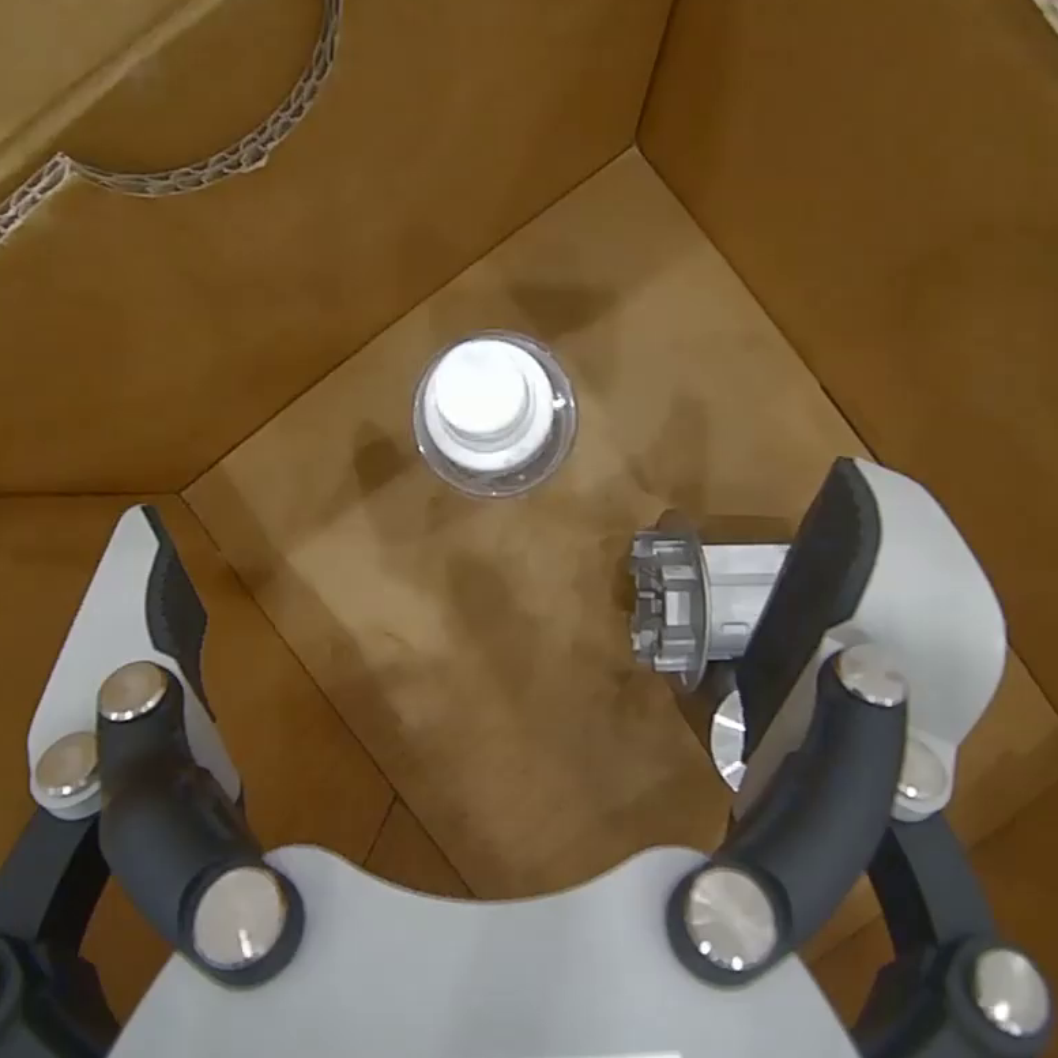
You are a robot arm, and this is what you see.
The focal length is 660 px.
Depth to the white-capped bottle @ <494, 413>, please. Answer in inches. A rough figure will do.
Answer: The white-capped bottle @ <494, 413> sits about 10 inches away.
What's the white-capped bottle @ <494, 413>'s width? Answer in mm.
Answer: My estimate is 62 millimetres.
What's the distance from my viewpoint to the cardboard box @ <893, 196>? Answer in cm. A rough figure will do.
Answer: The cardboard box @ <893, 196> sits about 15 centimetres away.
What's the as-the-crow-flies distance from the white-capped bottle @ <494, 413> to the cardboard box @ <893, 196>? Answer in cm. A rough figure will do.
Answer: The distance is about 15 centimetres.
